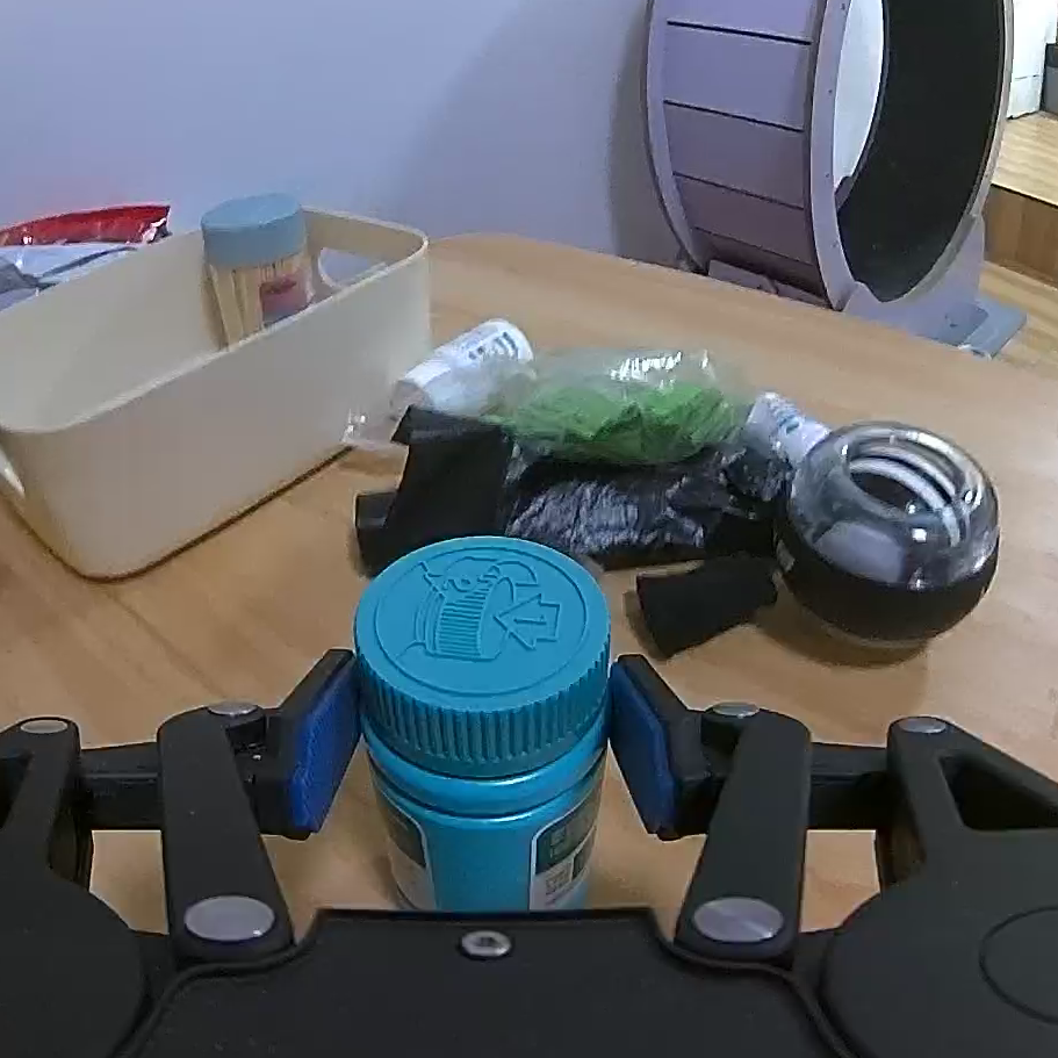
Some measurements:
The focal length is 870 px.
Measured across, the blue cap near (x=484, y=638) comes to 1.5 inches.
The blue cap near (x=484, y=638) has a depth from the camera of 5.2 inches.
